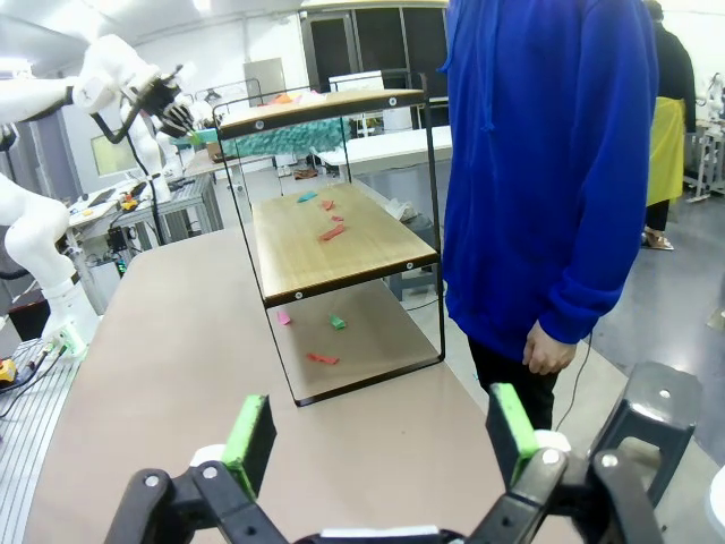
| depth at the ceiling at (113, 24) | 342.6cm |
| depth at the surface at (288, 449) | 43.8cm |
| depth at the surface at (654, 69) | 37.8cm |
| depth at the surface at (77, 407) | 52.1cm |
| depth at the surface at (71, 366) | 85.2cm |
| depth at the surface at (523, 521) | 7.4cm |
